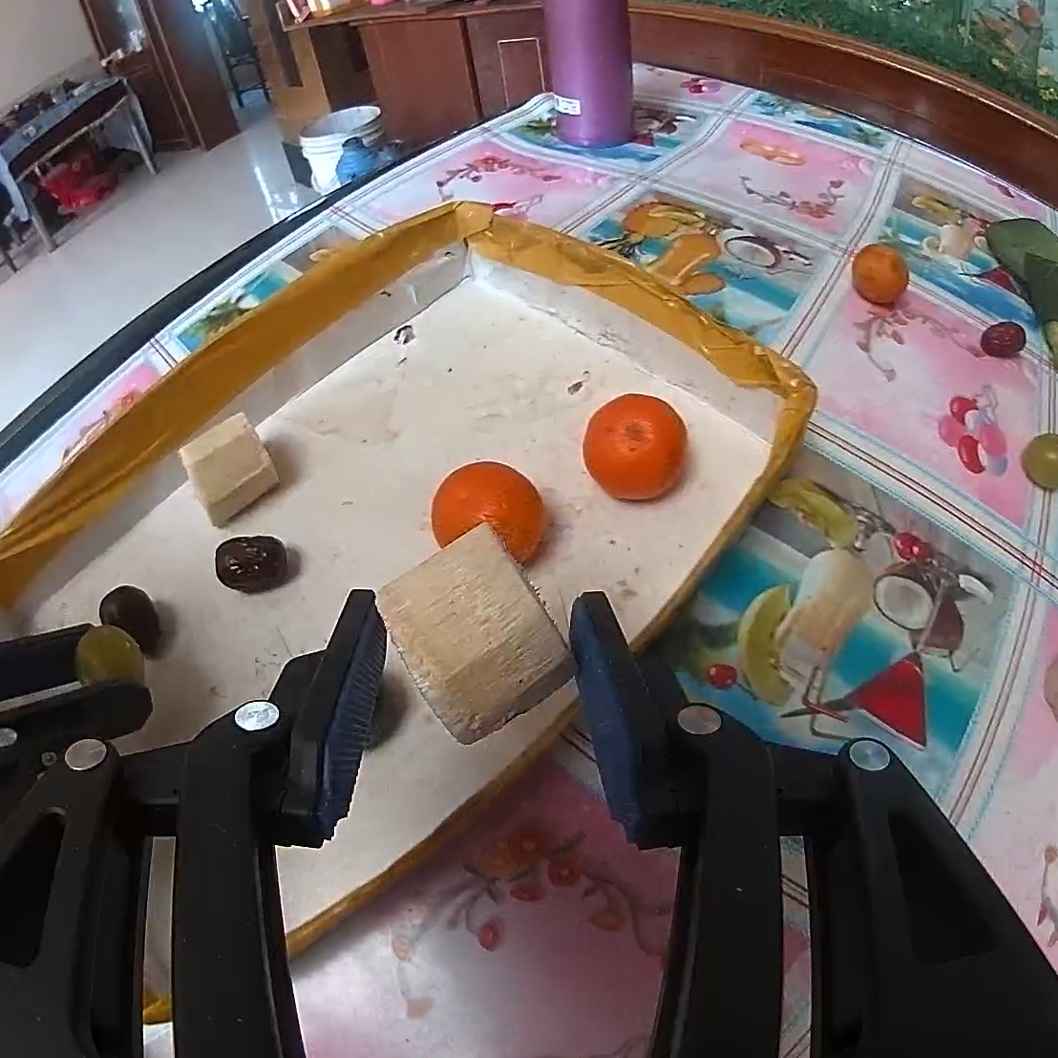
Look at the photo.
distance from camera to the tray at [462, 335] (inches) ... 10.3
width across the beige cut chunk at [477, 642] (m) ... 0.028
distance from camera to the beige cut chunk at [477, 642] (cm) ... 10.6
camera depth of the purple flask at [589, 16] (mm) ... 317
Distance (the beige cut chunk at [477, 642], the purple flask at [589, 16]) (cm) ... 40.5
